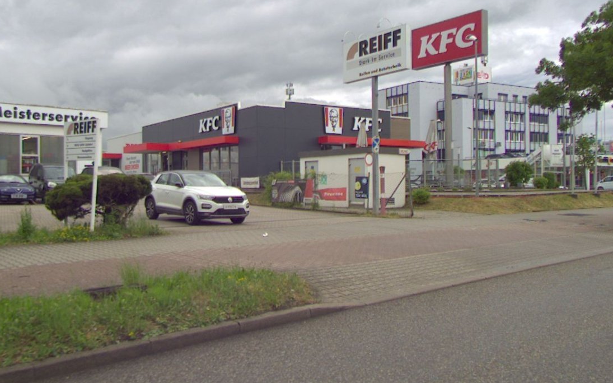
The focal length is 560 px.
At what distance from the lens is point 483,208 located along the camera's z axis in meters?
25.5

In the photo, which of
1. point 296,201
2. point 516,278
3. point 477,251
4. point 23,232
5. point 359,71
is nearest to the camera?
point 516,278

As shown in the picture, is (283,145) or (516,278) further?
(283,145)

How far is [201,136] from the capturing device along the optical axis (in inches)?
1622

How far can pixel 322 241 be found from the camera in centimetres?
1195

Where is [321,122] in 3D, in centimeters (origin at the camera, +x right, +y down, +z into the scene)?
(89, -460, 3870)

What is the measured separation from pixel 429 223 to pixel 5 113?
2012cm

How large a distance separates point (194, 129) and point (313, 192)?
20815 mm

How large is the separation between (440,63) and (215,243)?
36935mm

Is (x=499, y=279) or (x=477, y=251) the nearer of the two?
(x=499, y=279)

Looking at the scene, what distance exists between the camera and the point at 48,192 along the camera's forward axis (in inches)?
458

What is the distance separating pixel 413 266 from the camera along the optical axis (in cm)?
932

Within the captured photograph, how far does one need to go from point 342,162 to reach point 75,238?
57.6ft

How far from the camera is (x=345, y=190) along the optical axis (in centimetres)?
2679

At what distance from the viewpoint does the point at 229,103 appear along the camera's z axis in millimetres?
37951

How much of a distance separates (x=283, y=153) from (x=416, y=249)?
25.9m

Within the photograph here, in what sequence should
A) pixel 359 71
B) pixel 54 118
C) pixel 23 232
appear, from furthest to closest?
1. pixel 54 118
2. pixel 359 71
3. pixel 23 232

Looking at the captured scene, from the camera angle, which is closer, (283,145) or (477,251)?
(477,251)

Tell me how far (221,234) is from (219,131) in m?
27.4

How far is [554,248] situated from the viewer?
40.9 ft

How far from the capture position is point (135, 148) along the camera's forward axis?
44.0m

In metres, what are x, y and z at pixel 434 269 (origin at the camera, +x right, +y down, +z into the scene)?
(1.99, 1.18, 9.29)

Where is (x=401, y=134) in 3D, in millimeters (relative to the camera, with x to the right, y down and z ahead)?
(7076, -4204, 43929)
